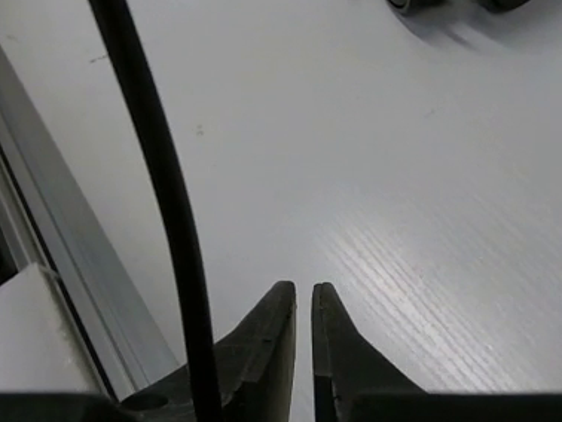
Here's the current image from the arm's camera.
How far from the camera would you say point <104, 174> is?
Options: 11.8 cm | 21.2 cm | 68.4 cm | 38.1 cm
38.1 cm
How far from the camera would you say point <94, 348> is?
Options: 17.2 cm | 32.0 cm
32.0 cm
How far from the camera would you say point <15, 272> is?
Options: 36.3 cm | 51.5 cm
36.3 cm
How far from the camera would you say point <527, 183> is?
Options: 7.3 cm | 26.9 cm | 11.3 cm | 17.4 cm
26.9 cm
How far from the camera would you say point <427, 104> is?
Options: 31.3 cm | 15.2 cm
31.3 cm
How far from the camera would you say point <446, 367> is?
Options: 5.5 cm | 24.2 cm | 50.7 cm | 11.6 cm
24.2 cm
